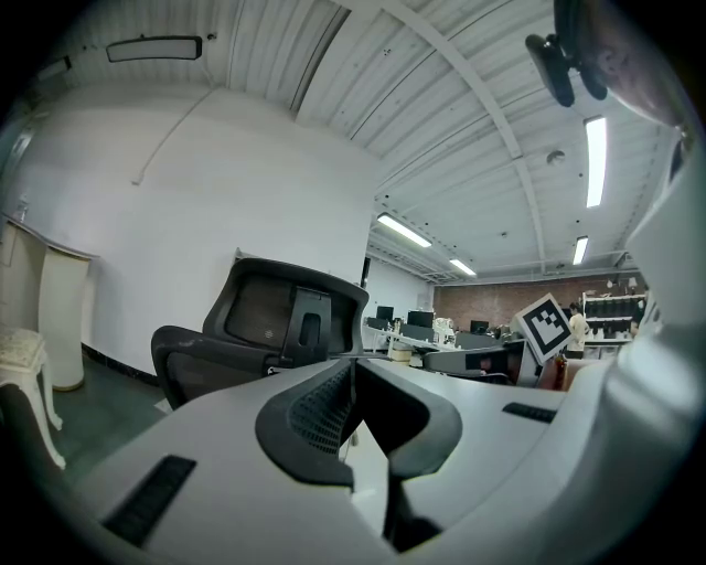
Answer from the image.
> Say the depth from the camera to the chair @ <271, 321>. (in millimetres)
274
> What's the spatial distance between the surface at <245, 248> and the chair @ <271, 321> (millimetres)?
896
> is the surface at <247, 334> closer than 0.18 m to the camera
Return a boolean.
false
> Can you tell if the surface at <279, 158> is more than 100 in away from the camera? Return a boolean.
false
